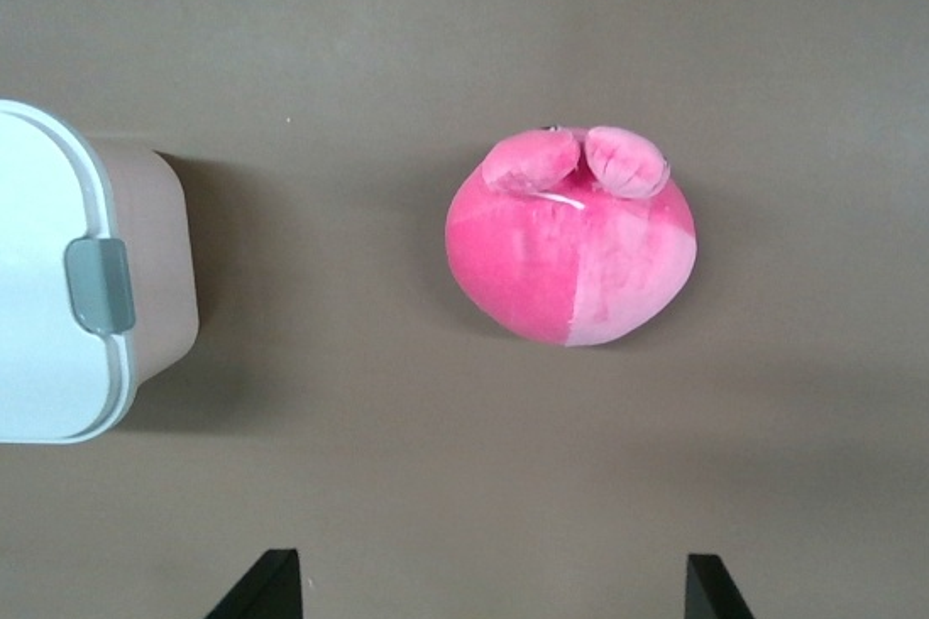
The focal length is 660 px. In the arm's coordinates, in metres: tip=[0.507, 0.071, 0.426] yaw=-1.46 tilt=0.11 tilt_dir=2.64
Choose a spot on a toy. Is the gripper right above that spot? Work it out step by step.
Toy: pixel (571, 246)
Where the gripper would land: (551, 326)
Offset right in the image ≈ 0.015 m
Offset up in the image ≈ 0.059 m
Image right, in the arm's axes = (cos(yaw), sin(yaw)) = (cos(-1.46), sin(-1.46)) = (0.111, -0.994)
Image up, in the arm's axes = (-sin(yaw), cos(yaw)) = (0.994, 0.111)
Move = offset right × image right + offset up × image up = 0.015 × (0.111, -0.994) + 0.059 × (0.994, 0.111) = (0.060, -0.008) m
New position = tip + move = (0.507, 0.071) + (0.060, -0.008) = (0.567, 0.063) m
Length of the move = √(0.060² + (-0.008)²) = 0.061 m
Lined up (within 0.02 m)? 0.061 ≥ 0.02, so no
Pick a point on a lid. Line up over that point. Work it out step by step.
Lid: pixel (63, 274)
Where the gripper would land: (551, 326)
Offset right in the image ≈ -0.322 m
Offset up in the image ≈ 0.046 m
Image right, in the arm's axes = (cos(yaw), sin(yaw)) = (cos(-1.46), sin(-1.46)) = (0.111, -0.994)
Image up, in the arm's axes = (-sin(yaw), cos(yaw)) = (0.994, 0.111)
Move = offset right × image right + offset up × image up = -0.322 × (0.111, -0.994) + 0.046 × (0.994, 0.111) = (0.010, 0.325) m
New position = tip + move = (0.507, 0.071) + (0.010, 0.325) = (0.517, 0.396) m
Length of the move = √(0.010² + 0.325²) = 0.325 m
Already lined up (within 0.02 m)? 0.325 ≥ 0.02, so no
